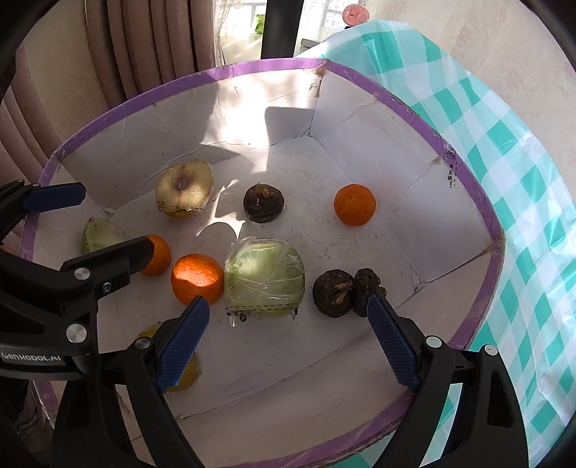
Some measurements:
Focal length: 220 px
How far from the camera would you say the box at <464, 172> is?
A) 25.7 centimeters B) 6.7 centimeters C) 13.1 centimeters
C
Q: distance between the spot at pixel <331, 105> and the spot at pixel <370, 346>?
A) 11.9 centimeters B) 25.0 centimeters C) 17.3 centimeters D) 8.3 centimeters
B
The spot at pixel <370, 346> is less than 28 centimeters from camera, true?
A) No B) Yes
B
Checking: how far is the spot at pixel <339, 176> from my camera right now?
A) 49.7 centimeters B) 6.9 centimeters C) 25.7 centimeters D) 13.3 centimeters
C
